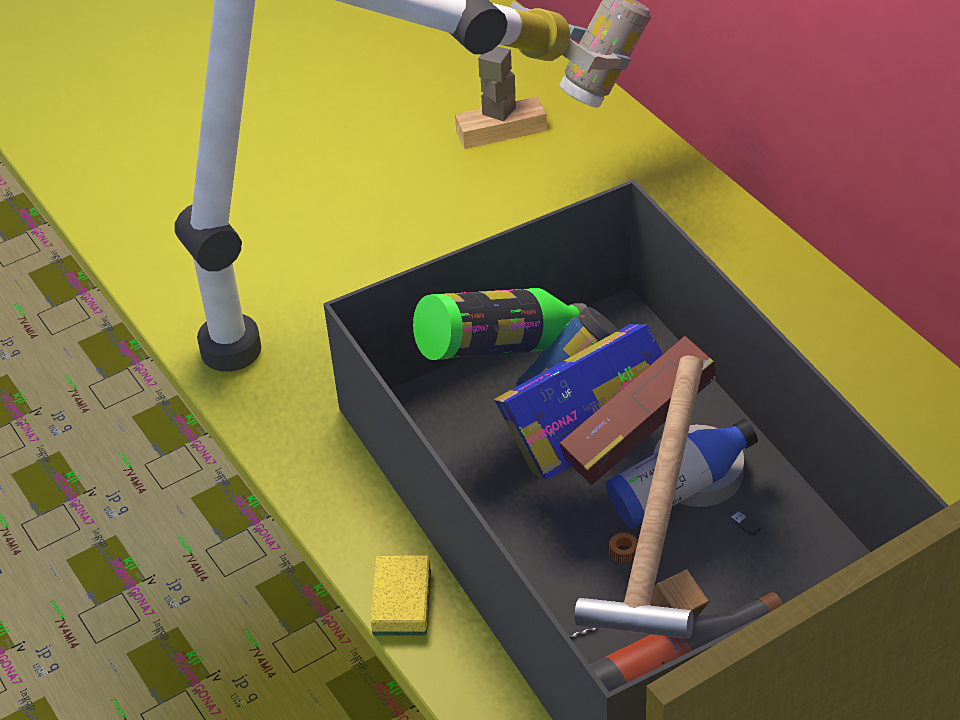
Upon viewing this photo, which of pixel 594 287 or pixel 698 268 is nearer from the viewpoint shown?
pixel 698 268

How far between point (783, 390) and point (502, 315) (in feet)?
1.037

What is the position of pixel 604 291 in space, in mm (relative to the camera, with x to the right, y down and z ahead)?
(151, -83, 2280)

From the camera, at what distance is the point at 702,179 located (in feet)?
8.008

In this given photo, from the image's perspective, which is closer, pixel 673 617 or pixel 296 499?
pixel 673 617

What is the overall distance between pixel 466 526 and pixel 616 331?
319 mm

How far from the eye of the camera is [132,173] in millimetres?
2508

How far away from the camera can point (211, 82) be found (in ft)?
6.532

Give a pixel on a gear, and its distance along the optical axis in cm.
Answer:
(621,541), 201.3 cm

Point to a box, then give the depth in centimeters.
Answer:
[573,394], 196.7 centimeters

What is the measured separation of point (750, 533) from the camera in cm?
201.6

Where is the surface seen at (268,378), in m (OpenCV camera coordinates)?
(-0.251, 0.022, 2.225)

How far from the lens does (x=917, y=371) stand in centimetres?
218.1

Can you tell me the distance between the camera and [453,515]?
6.279 feet

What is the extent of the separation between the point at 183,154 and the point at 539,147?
0.480 m

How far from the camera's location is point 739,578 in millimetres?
1979

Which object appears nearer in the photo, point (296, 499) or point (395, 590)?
point (395, 590)

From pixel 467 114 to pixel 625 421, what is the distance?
71.9 cm

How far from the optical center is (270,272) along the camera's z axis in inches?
92.76
